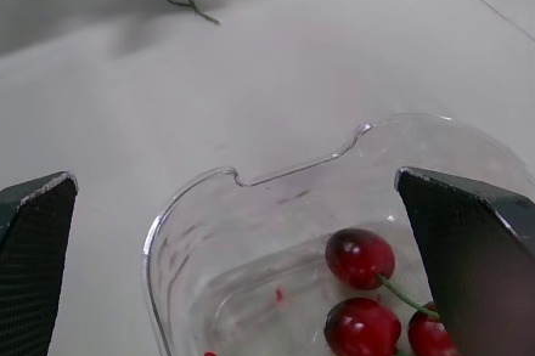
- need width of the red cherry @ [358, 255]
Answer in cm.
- around 3.1 cm
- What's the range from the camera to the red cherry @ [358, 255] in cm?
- around 21.2 cm
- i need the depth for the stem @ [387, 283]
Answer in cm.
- around 21.1 cm
